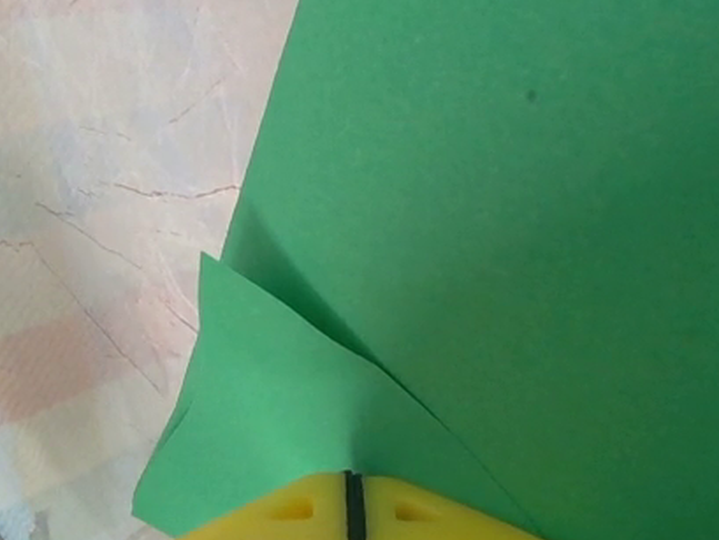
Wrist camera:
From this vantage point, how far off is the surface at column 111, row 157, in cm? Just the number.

12.1

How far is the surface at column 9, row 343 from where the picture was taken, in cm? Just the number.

21.4

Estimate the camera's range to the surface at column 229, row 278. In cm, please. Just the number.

10.1

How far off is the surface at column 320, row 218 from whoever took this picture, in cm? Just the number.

8.4

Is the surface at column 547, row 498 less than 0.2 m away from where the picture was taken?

Yep

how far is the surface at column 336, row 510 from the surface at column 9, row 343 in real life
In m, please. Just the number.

0.172

